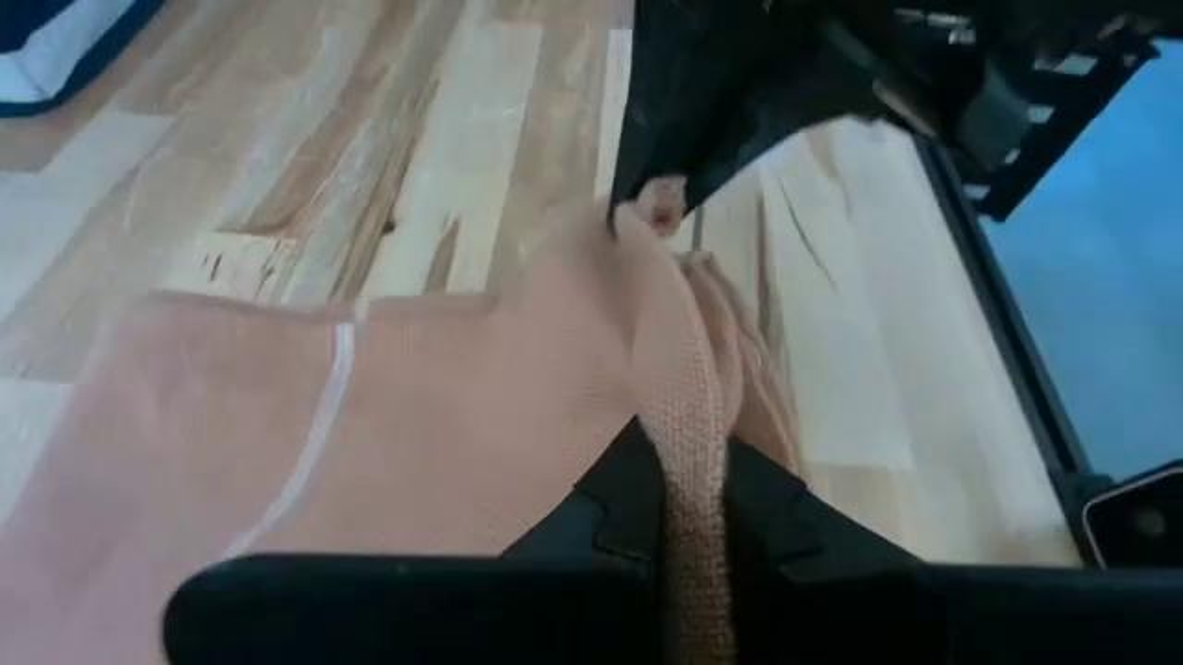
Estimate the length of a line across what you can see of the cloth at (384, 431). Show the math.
Physical span ~ 27.6 cm
Edges: (55, 432), (791, 430)
Span in the image = sqrt((791 - 55)**2 + (432 - 430)**2) = 736 px
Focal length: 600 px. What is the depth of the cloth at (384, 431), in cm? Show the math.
Depth = focal length * physical span / span in the image = 600 * 27.6 / 736 = 22.5 cm
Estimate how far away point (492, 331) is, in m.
0.242
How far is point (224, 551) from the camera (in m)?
0.191
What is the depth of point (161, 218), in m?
0.283
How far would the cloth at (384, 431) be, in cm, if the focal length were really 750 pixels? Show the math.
Depth = focal length * physical span / span in the image = 750 * 27.6 / 736 = 28.1 cm
